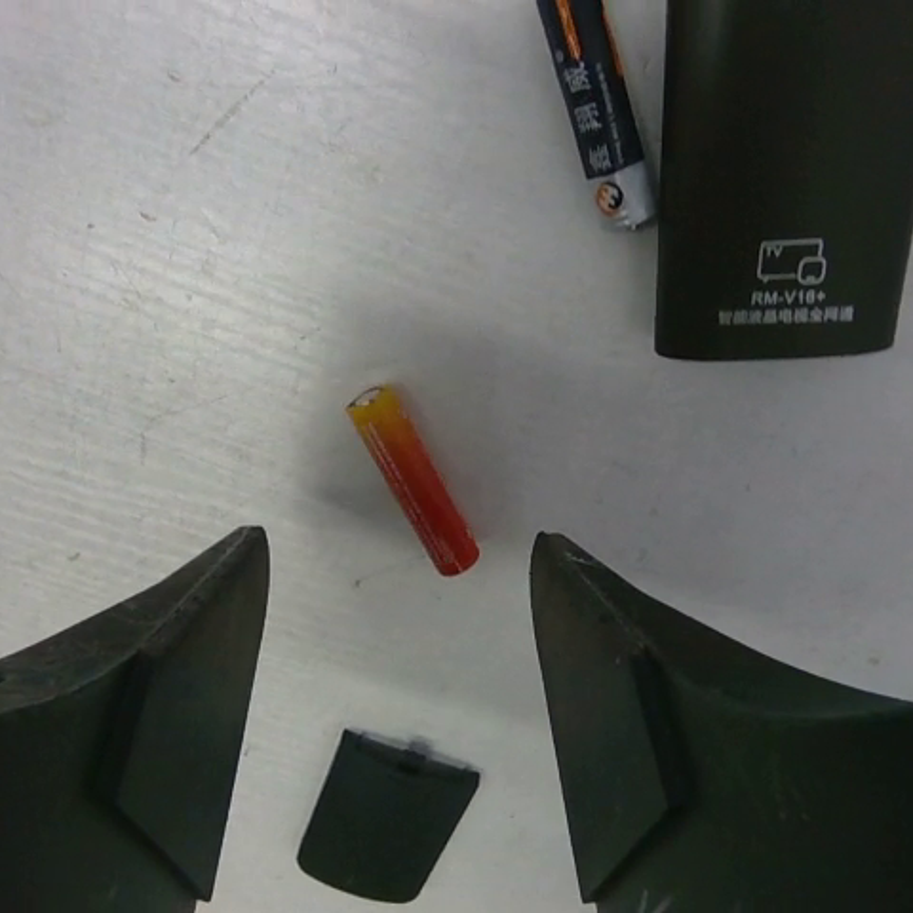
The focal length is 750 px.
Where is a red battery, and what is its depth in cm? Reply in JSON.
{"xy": [413, 478], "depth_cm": 15.3}
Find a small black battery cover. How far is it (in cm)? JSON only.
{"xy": [387, 815], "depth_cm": 20.0}
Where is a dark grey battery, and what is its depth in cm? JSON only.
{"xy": [594, 105], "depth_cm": 11.8}
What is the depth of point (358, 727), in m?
0.196
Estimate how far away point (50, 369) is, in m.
0.159
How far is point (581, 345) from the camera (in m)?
0.143
